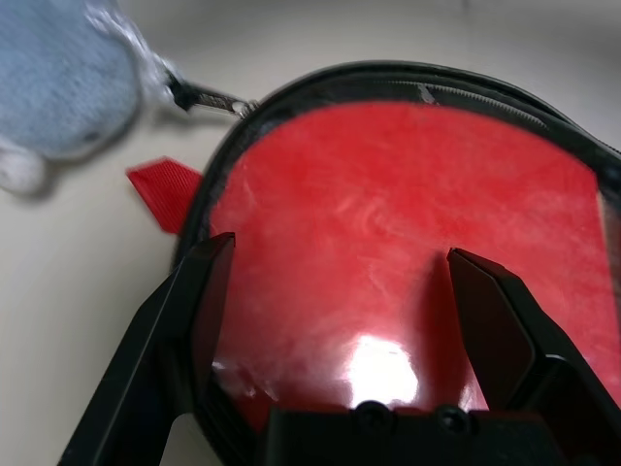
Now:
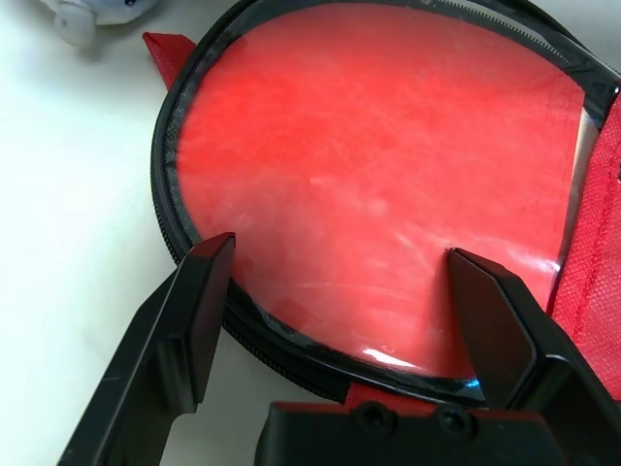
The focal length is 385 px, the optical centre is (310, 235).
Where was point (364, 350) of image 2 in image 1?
out of view
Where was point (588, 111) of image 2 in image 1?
[602, 194]
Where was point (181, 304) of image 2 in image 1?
on the gripper
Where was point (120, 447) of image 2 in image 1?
on the gripper
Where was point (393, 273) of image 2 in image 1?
hidden
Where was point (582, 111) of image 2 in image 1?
[597, 194]
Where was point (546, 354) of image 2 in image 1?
on the gripper
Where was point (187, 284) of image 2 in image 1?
on the gripper
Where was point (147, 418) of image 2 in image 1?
on the gripper
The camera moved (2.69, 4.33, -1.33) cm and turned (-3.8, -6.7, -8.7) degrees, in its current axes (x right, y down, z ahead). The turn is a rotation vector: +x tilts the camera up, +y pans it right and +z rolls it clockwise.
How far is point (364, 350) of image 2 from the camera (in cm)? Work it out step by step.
Same point in image 1: out of view, so can't triangulate
Estimated depth ≈ 11.5 cm
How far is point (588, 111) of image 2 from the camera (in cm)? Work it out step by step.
Same point in image 1: (602, 194)
Lens distortion: small
Without the rotation = (602, 194) rotated by (3.8, 6.7, 8.7) degrees = (688, 216)
Parallax in y = 216 − 111 = 105 px
Pixels from centre = 216 − 235 = -19 px
Depth = (focal length × move down − pixels from centre × move ahead) / parallax = (385 × 4.33 − (-19) × (-1.33)) / 105 = (1667.05 − 25.27) / 105 = 1641.78 / 105 = 15.6 cm
